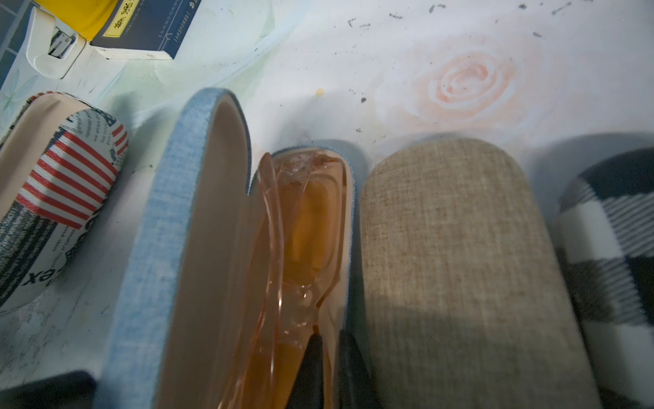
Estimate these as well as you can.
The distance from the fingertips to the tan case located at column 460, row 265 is 58 mm.
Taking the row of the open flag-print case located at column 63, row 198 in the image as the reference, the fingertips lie below it.
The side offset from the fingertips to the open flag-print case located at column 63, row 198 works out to 181 mm left.
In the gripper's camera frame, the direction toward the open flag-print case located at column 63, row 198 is up.
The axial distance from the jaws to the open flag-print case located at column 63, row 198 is 79 mm.
